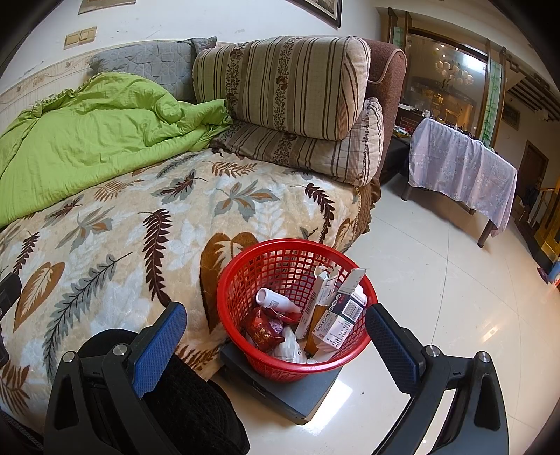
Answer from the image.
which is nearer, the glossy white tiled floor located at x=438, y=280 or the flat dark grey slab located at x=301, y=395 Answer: The flat dark grey slab.
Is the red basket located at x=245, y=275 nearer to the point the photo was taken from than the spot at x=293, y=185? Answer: Yep.
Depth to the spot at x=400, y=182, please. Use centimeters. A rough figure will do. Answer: About 194 cm.
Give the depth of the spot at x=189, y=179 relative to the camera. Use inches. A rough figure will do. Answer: About 20 in.
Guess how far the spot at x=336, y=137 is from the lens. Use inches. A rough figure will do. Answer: About 20 in.
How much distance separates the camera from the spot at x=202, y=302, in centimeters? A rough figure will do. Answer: About 28 cm.
